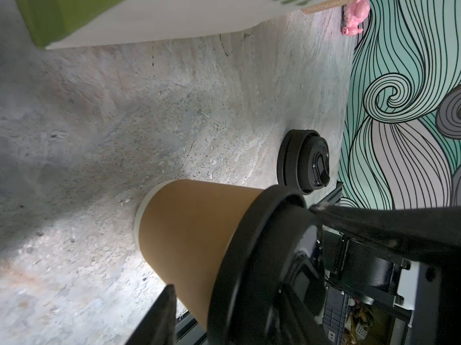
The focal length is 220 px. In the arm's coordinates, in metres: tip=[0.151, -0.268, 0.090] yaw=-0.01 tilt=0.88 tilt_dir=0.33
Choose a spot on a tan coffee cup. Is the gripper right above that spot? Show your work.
Tan coffee cup: at (192, 236)
Going straight down, the gripper lands at: (221, 296)
Gap right in the picture ≈ 0.007 m (measured in the arm's xy plane; from this camera angle, the point appears left of the landing spot)
Gap up in the picture ≈ 0.016 m
Picture right, in the arm's axes = (cos(yaw), sin(yaw)) = (cos(-0.01), sin(-0.01)) = (1.000, -0.010)
Picture up, in the arm's axes = (-sin(yaw), cos(yaw)) = (0.010, 1.000)
Move = gap right · picture right + gap up · picture up = 0.007 · (1.000, -0.010) + 0.016 · (0.010, 1.000) = (0.007, 0.016) m
New position = tip + move = (0.151, -0.268) + (0.007, 0.016) = (0.158, -0.252) m
Length of the move = √(0.007² + 0.016²) = 0.017 m
Lined up (within 0.02 m)? 0.017 < 0.02, so yes
